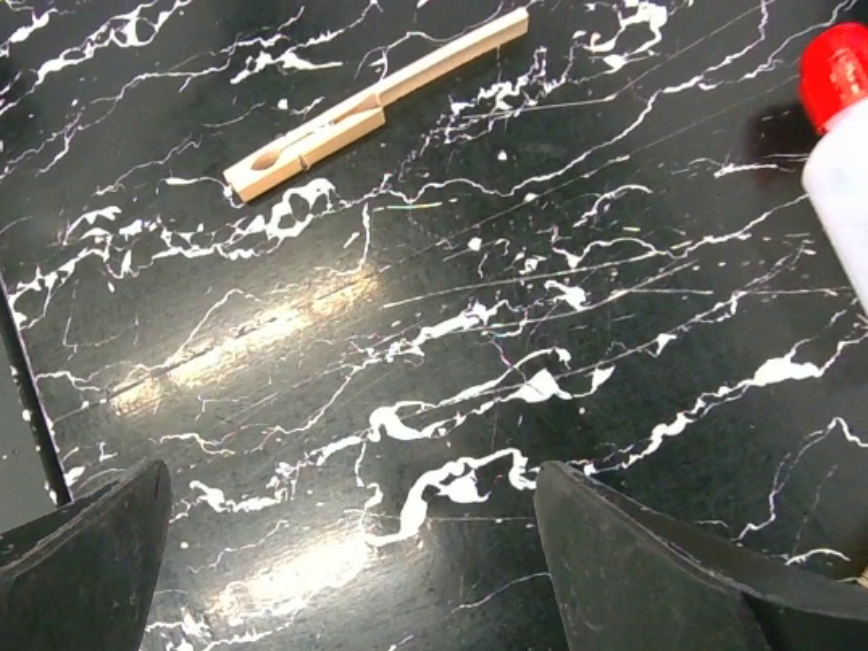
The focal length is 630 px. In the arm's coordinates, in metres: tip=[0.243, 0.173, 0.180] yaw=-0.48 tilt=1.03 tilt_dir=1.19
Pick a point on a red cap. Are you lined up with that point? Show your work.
Red cap: pixel (833, 68)
Going straight down, the gripper lands at: (411, 482)
Gap right in the image ≈ 0.187 m
Gap up in the image ≈ 0.171 m
Image right, in the arm's axes = (cos(yaw), sin(yaw)) = (cos(-0.48), sin(-0.48)) = (0.887, -0.462)
Image up, in the arm's axes = (-sin(yaw), cos(yaw)) = (0.462, 0.887)
Move = gap right · image right + gap up · image up = 0.187 · (0.887, -0.462) + 0.171 · (0.462, 0.887) = (0.245, 0.065) m
Target = tip + move = (0.243, 0.173) + (0.245, 0.065) = (0.488, 0.238) m
Length of the move = √(0.245² + 0.065²) = 0.253 m
Lined up (within 0.02 m)? 0.253 ≥ 0.02, so no
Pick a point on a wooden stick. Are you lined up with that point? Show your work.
Wooden stick: pixel (357, 116)
Going straight down, the gripper lands at: (411, 482)
Gap right in the image ≈ -0.022 m
Gap up in the image ≈ 0.189 m
Image right, in the arm's axes = (cos(yaw), sin(yaw)) = (cos(-0.48), sin(-0.48)) = (0.887, -0.462)
Image up, in the arm's axes = (-sin(yaw), cos(yaw)) = (0.462, 0.887)
Move = gap right · image right + gap up · image up = -0.022 · (0.887, -0.462) + 0.189 · (0.462, 0.887) = (0.068, 0.178) m
Target = tip + move = (0.243, 0.173) + (0.068, 0.178) = (0.311, 0.351) m
Length of the move = √(0.068² + 0.178²) = 0.191 m
Lined up (within 0.02 m)? 0.191 ≥ 0.02, so no
